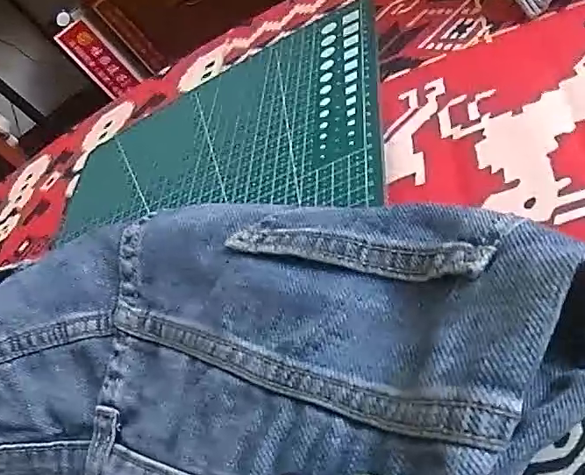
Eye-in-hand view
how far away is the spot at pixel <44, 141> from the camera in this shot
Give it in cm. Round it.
217

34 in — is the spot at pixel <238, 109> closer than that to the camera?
yes

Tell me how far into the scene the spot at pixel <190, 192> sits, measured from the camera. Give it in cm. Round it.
43

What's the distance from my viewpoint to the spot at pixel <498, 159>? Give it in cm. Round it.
29

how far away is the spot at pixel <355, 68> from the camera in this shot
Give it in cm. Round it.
41

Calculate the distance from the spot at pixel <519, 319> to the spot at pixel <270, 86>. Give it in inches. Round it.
14

